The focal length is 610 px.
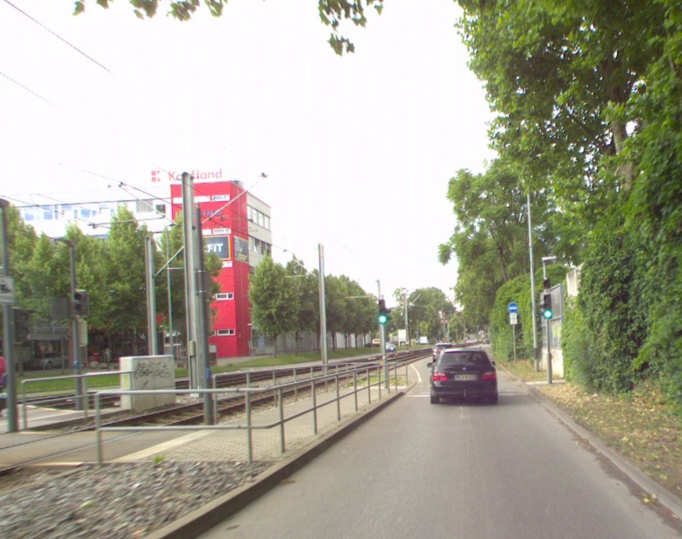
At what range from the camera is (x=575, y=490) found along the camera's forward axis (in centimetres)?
591

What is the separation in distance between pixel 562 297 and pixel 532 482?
17.1 metres

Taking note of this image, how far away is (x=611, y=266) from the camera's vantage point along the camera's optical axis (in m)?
12.4

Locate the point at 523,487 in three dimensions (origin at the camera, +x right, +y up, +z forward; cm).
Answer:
(195, -230, 609)

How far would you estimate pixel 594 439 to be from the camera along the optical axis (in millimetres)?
8478

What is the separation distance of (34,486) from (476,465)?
5055 mm

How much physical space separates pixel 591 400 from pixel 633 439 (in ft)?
16.4

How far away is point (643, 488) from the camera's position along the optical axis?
5.65m

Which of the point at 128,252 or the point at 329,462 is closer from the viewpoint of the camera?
the point at 329,462

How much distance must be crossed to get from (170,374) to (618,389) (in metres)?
12.2

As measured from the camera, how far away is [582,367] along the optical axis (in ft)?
44.4

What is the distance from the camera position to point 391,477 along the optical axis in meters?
7.01

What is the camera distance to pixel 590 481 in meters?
6.26

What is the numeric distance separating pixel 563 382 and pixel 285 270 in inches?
2256

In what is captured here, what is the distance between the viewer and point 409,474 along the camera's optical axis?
7.13m

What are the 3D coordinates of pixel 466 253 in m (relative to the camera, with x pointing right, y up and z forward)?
(9.69, 1.16, 45.65)

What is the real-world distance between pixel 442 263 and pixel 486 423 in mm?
38065

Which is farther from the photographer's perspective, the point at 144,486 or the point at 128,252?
the point at 128,252

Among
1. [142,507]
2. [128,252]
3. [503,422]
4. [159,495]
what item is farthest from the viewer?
[128,252]

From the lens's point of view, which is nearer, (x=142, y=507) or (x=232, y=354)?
(x=142, y=507)

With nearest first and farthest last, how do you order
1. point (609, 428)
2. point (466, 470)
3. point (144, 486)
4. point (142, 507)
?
point (142, 507) < point (144, 486) < point (466, 470) < point (609, 428)

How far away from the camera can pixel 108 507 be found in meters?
5.75

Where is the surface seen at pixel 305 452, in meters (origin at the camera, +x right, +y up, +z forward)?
(-0.43, -2.44, 8.27)
